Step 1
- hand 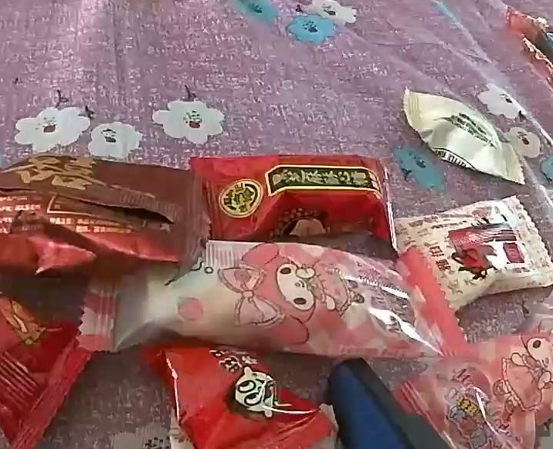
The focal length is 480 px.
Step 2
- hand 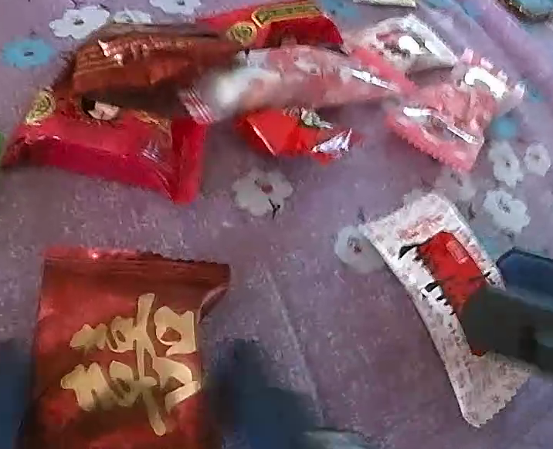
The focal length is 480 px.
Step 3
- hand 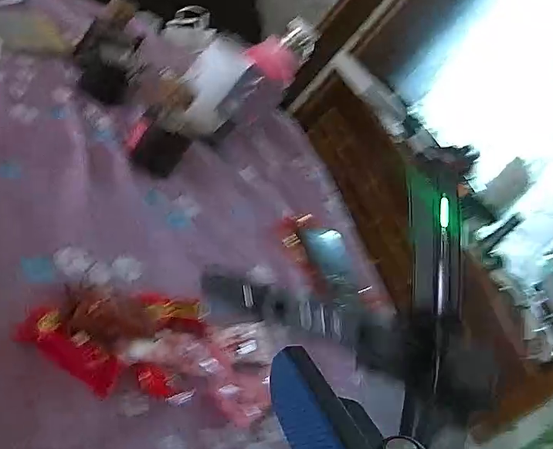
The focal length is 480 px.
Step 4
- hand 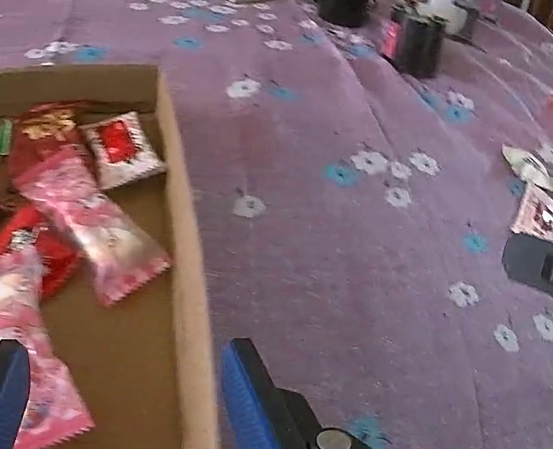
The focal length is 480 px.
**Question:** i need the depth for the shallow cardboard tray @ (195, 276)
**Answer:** 19.2 centimetres

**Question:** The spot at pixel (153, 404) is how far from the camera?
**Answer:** 17.9 centimetres

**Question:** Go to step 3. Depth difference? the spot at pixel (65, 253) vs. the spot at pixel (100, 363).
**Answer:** 4.7 centimetres

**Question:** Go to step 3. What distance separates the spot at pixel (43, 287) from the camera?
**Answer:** 28.0 centimetres

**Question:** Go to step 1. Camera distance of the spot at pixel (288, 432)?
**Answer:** 9.1 centimetres

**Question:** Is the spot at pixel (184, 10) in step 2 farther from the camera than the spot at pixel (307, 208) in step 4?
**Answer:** no

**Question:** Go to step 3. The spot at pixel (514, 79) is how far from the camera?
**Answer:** 137.7 centimetres

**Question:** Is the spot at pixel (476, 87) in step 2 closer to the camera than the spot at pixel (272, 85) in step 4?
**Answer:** yes

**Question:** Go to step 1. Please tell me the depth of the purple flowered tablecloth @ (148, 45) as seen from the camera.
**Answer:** 18.3 centimetres

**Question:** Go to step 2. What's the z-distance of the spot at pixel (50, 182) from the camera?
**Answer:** 13.7 centimetres

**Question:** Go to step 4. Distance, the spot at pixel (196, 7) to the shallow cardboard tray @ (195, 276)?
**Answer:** 36.0 centimetres

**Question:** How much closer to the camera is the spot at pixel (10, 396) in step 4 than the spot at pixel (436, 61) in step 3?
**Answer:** 150.3 centimetres

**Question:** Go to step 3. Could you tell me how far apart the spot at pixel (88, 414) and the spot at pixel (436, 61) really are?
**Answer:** 166.0 centimetres

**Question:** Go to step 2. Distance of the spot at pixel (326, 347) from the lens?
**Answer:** 13.5 centimetres

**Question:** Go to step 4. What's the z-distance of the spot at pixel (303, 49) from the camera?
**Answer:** 41.5 centimetres

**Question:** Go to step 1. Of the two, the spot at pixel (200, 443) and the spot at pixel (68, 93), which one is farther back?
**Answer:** the spot at pixel (68, 93)

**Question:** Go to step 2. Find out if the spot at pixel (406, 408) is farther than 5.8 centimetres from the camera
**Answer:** yes

